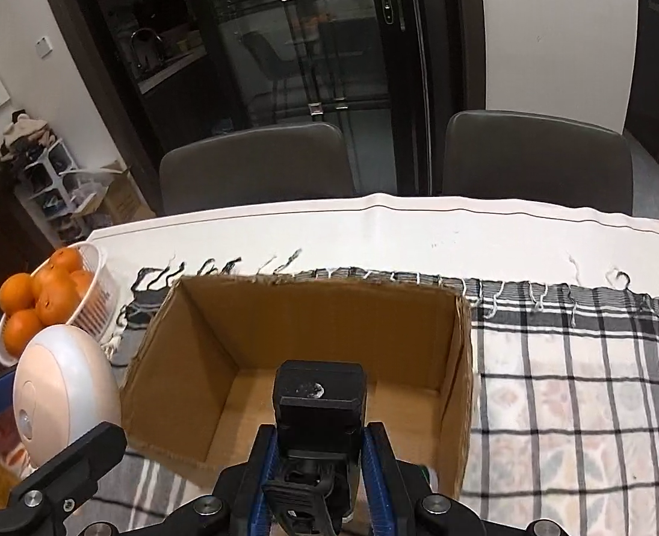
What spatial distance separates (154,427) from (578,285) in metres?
0.51

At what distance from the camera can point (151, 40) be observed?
2223 millimetres

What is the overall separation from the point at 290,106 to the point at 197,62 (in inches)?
42.09

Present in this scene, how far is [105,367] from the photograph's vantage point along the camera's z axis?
0.408 ft

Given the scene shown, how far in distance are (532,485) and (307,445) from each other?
0.28 meters

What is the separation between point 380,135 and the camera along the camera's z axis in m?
1.52

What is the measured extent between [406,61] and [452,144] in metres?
0.87

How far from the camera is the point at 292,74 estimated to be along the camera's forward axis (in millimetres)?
1354

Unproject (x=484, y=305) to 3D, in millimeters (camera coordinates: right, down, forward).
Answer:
(183, 39, 411)

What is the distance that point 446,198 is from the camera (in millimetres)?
565

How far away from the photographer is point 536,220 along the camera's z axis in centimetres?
50.7

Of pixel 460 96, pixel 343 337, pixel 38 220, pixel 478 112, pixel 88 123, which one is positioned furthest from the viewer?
pixel 38 220

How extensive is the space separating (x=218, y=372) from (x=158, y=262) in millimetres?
312

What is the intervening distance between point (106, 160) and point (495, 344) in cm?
187.1

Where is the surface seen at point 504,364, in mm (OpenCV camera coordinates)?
(186, 95, 354)

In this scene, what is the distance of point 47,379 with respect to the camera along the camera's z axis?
109 mm

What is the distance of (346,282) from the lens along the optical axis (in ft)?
0.88

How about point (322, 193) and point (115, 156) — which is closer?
point (322, 193)

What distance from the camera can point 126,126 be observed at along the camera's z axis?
148.1cm

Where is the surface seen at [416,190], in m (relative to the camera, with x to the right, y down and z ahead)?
(0.395, -0.366, 1.663)

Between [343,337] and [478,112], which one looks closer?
[343,337]

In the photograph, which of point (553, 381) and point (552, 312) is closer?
point (553, 381)

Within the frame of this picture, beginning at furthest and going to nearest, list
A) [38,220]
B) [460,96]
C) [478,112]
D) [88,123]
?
[38,220] → [88,123] → [460,96] → [478,112]
